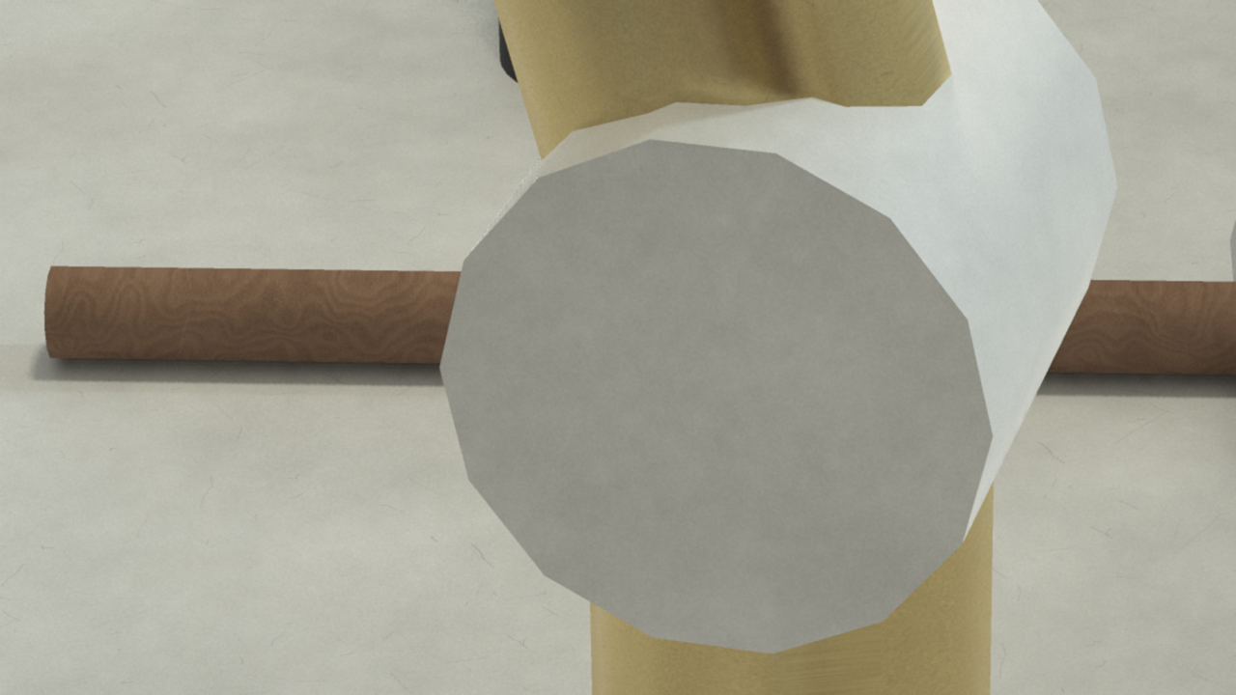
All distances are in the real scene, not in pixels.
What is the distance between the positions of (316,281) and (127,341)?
52 mm

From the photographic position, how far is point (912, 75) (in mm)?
1007

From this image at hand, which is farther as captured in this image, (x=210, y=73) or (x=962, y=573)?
(x=210, y=73)

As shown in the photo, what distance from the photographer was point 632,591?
3.345 ft

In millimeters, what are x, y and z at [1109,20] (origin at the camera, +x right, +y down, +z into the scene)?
(149, -99, 1622)

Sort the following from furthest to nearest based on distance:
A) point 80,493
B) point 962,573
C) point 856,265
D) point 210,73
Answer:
1. point 210,73
2. point 80,493
3. point 962,573
4. point 856,265

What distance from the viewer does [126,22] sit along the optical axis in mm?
1633

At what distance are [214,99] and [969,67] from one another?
579 mm

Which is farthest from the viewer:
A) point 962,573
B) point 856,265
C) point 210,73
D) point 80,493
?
point 210,73

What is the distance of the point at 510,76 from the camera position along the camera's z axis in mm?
1590

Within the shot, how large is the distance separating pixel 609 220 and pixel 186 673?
1.039 feet

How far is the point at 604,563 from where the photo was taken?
3.342ft

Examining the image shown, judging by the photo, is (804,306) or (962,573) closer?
(804,306)

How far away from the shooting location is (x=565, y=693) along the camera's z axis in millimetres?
1257

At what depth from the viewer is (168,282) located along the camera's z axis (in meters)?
1.41

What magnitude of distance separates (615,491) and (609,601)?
24 millimetres

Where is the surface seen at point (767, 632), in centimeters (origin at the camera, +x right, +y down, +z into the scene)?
(2.8, 5.4, 101.5)

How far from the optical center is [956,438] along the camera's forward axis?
98.5cm

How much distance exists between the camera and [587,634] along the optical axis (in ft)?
4.21

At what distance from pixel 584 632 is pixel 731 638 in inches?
10.55

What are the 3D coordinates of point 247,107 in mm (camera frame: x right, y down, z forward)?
(-109, -71, 1573)

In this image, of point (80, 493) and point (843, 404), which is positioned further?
point (80, 493)

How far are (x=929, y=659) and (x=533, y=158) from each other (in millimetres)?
507
